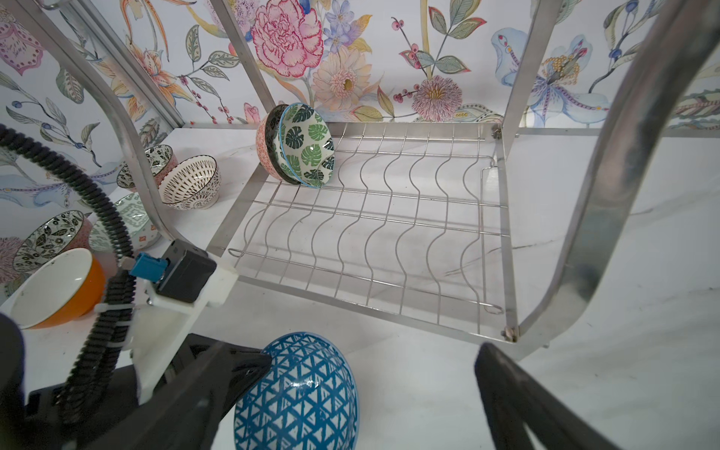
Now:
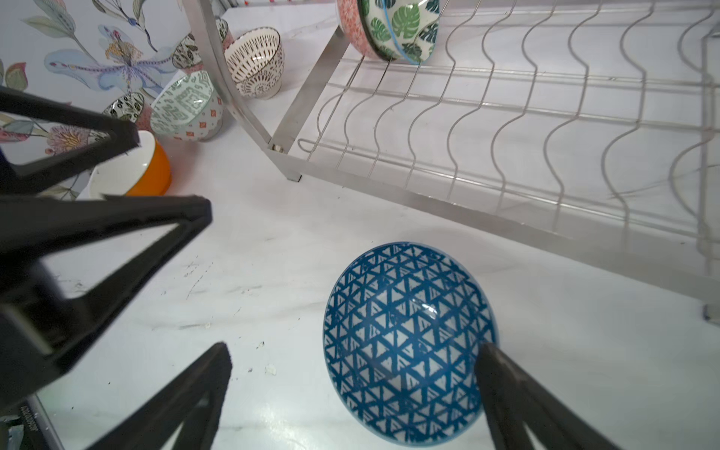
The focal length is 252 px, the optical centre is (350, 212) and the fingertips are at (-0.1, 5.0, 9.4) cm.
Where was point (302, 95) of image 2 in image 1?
[234, 210]
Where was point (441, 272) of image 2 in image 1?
[325, 357]
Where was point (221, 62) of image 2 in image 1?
[154, 193]
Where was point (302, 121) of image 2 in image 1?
[231, 234]
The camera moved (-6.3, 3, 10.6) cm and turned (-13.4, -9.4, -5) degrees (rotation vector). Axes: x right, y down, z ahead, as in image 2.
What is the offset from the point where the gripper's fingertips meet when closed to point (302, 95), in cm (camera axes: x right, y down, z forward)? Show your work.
In image 1: (234, 210)
Lens distortion: small, but non-square pixels can throw off triangulation
Depth by eye ~ 29.0 cm
Right of the camera ~ -5.5 cm
Down from the camera ~ -12.7 cm
From the fingertips = (right, down, depth) - fingertips = (-5.5, -12.7, 29.0) - (-0.1, 5.0, 9.4) = (-5.4, -17.7, 19.6) cm
Between the fingers? no
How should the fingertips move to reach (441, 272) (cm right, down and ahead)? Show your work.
In image 1: (325, 357)
Lens distortion: small
Without the rotation = (325, 357) rotated by (13.4, 9.4, 5) degrees = (358, 285)
Shift in x = 358 - 441 = -83 px
Pixels from centre = 358 - 350 = 8 px
Depth = (focal length * move right - pixels from centre * move ahead) / shift = (252 * (-6.3) - 8 * 10.6) / (-83) = (-1587.6 - 84.8) / (-83) = -1672.4 / (-83) = 20.1 cm
Right of the camera ~ 7.2 cm
Down from the camera ~ 4.5 cm
From the fingertips = (right, down, depth) - fingertips = (7.2, 4.5, 20.1) - (-0.1, 5.0, 9.4) = (7.3, -0.5, 10.7) cm
Between the fingers? no
